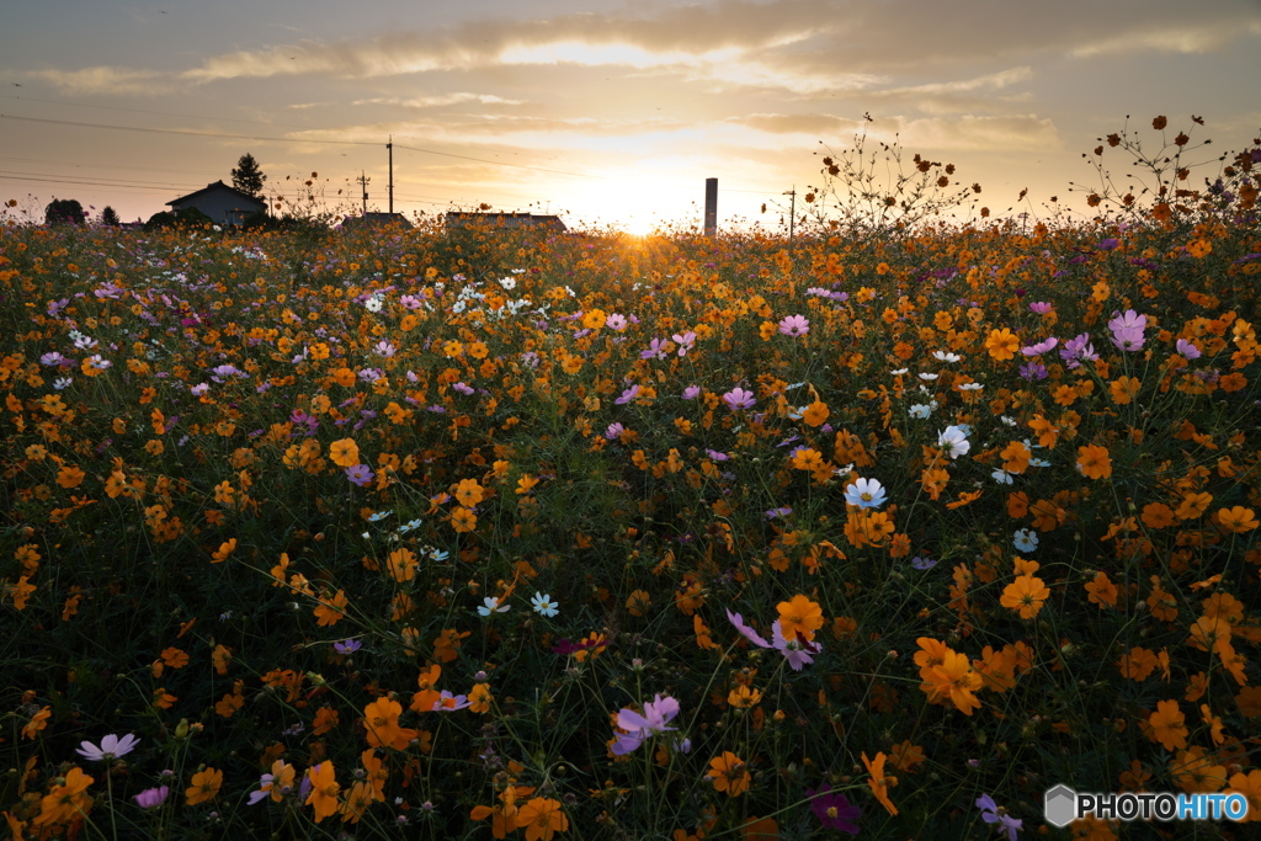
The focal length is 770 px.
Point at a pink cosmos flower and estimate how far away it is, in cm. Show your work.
Location: (778, 642)
Edge pixels: (727, 617), (813, 659)
Size in pixels = √((813 - 727)² + (659 - 617)²) = 96 px
Actual size ≈ 7.5 cm
Distance = focal length · actual size / size in pixels = 770 · 7.5 / 96 = 60.2 cm
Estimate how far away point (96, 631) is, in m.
0.82
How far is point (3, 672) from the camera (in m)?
0.77
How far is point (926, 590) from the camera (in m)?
0.77
